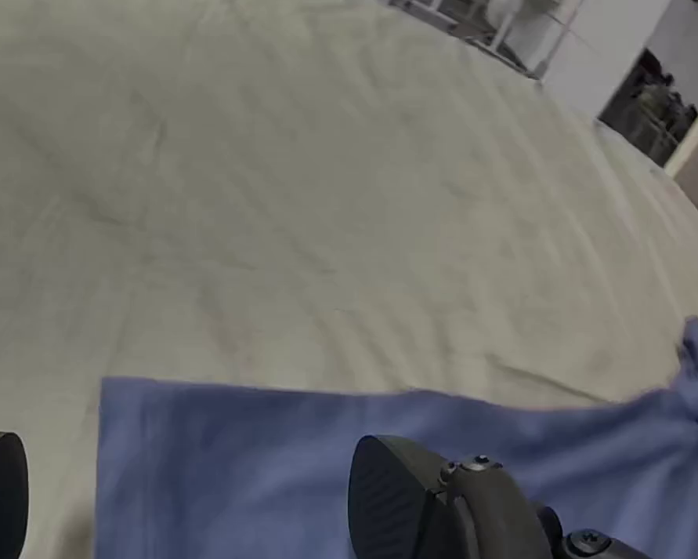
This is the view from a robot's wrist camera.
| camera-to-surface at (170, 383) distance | 5.4 inches |
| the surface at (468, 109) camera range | 19.1 inches |
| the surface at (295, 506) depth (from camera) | 5.3 inches |
